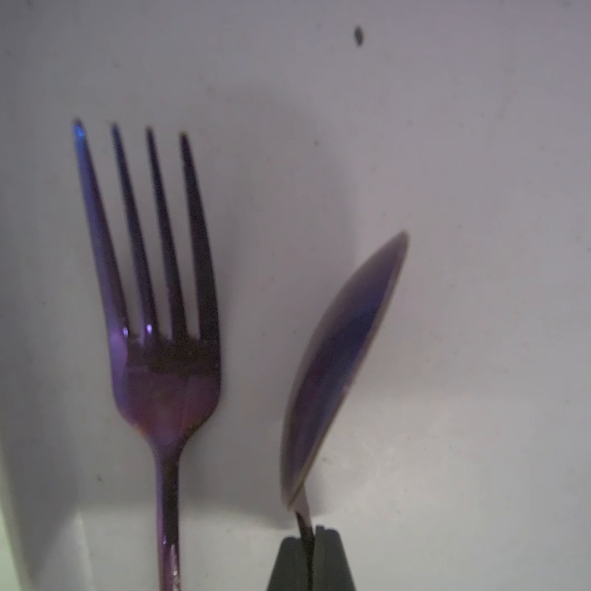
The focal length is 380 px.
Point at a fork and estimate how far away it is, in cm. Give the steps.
Location: (165, 369)
Endpoints: (115, 397), (220, 381)
Apparent size = √((220 - 115)² + (397 - 381)²) = 106 px
Physical size ≈ 2.3 cm
Distance = focal length × physical size / apparent size = 380 × 2.3 / 106 = 8.2 cm
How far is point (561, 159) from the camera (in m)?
0.085
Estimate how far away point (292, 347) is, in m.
0.090
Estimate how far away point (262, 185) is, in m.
0.079
